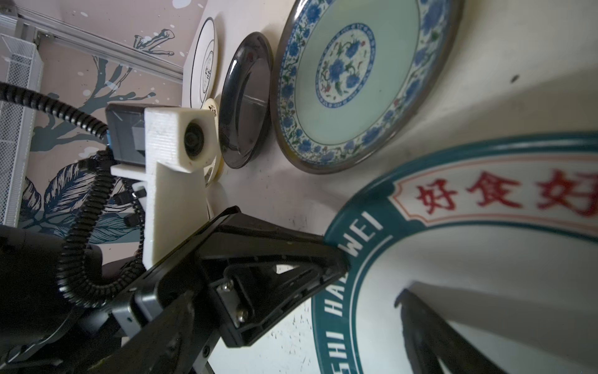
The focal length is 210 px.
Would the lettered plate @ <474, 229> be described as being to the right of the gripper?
yes
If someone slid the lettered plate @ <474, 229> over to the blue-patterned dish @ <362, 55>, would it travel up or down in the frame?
up
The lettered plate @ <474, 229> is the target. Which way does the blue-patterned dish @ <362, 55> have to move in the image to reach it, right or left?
right
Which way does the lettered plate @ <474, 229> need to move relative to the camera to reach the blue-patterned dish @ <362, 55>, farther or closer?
farther
